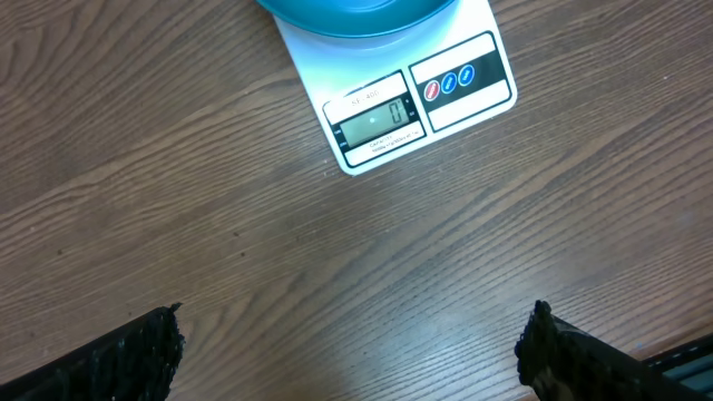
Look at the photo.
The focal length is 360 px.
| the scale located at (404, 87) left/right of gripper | right |
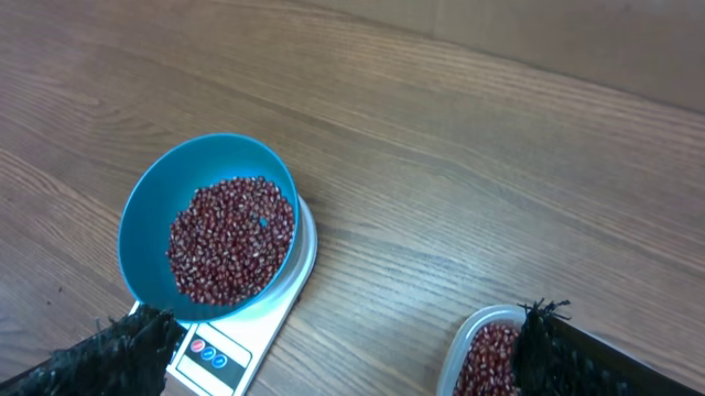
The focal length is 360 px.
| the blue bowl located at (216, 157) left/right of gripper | left |
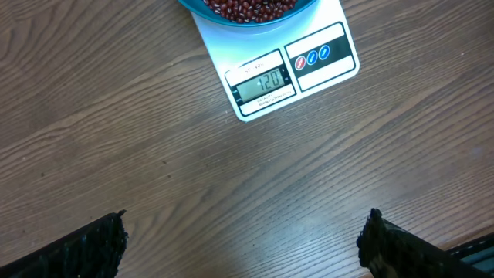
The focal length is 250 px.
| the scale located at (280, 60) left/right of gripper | right |
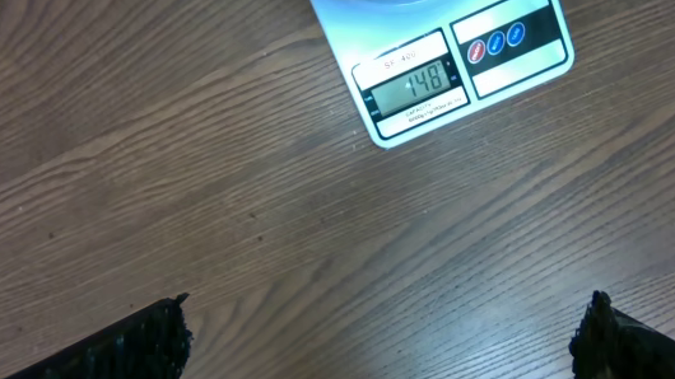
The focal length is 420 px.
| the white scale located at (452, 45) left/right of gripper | right |
